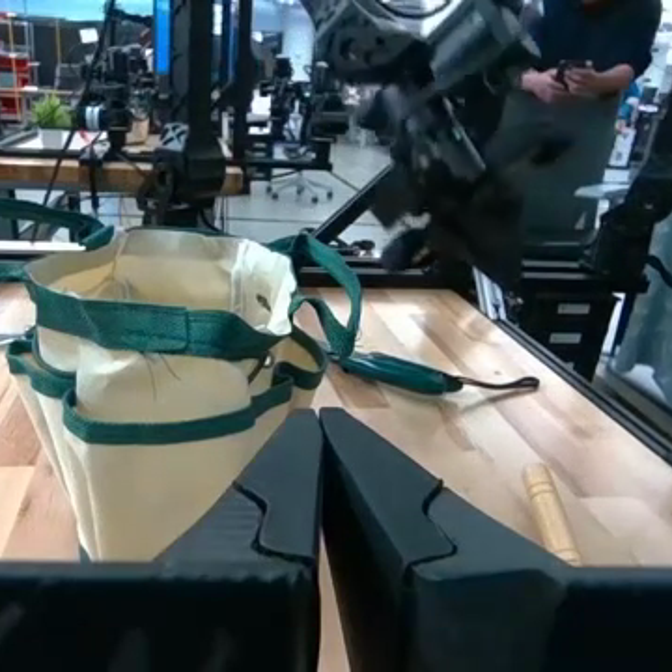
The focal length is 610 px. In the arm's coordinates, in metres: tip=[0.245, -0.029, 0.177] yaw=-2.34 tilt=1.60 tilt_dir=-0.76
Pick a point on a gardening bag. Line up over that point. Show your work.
Gardening bag: at (172, 364)
Spot straight below the gripper: below the picture
Gap right in the picture ≈ -0.036 m
Gap up in the picture ≈ 0.076 m
Picture right, in the arm's axes = (cos(yaw), sin(yaw)) = (cos(-2.34), sin(-2.34)) = (-0.696, -0.718)
Picture up, in the arm's axes = (-sin(yaw), cos(yaw)) = (0.718, -0.696)
Move = gap right × picture right + gap up × picture up = -0.036 × (-0.696, -0.718) + 0.076 × (0.718, -0.696) = (0.080, -0.027) m
Target = tip + move = (0.245, -0.029) + (0.080, -0.027) = (0.325, -0.056) m
Length of the move = √(0.080² + (-0.027)²) = 0.084 m
Lined up before the move (within 0.02 m)? 0.084 ≥ 0.02, so no
